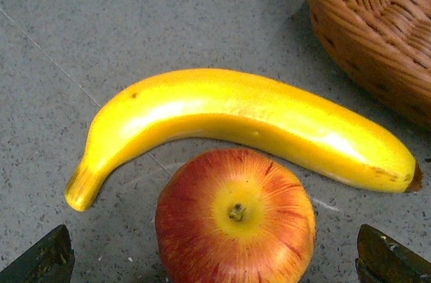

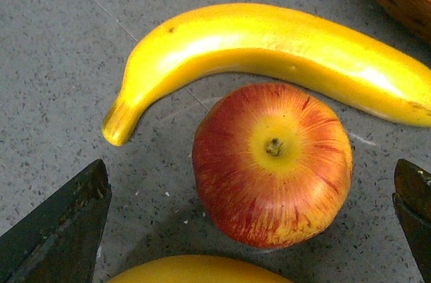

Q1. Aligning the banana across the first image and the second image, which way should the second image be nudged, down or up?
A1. Down

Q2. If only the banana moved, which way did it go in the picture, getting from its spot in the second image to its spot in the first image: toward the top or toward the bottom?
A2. Toward the bottom

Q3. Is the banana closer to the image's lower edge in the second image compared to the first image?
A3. No

